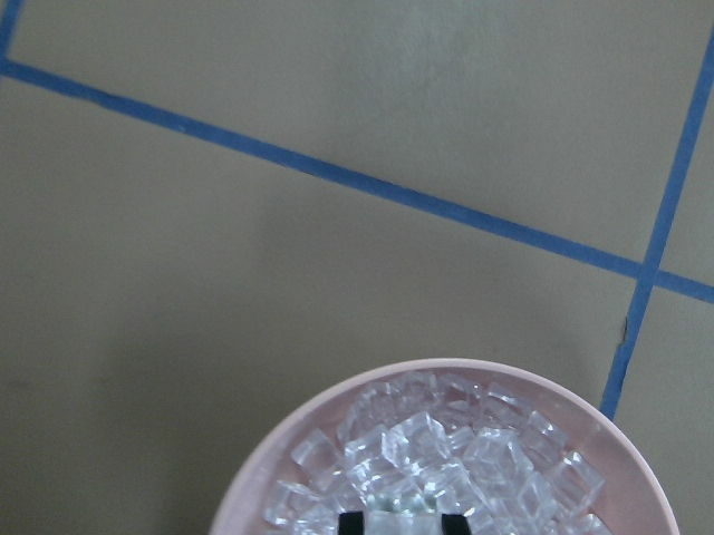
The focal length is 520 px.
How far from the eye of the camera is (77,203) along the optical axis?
1.153ft

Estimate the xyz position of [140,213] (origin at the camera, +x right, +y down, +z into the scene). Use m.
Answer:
(-0.149, -0.036, 0.352)

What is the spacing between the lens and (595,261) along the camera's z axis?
1.172ft

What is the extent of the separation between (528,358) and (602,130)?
169 millimetres

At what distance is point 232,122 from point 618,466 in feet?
1.027

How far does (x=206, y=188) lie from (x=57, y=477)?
8.51 inches

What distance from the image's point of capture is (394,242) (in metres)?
0.356

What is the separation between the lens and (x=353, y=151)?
1.178 feet

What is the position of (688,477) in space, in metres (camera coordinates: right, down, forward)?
(0.227, 0.146, 0.352)

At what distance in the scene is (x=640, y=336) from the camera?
1.170ft

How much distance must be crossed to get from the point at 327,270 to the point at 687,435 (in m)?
0.273

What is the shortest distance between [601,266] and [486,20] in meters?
0.193

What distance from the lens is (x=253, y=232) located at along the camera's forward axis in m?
0.353

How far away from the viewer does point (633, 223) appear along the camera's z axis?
36.1cm

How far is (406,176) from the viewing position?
0.359 m

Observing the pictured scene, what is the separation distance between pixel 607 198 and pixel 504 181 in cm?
7.3

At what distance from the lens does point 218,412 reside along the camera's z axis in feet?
1.135

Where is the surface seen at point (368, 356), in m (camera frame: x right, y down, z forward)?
(0.007, 0.062, 0.351)
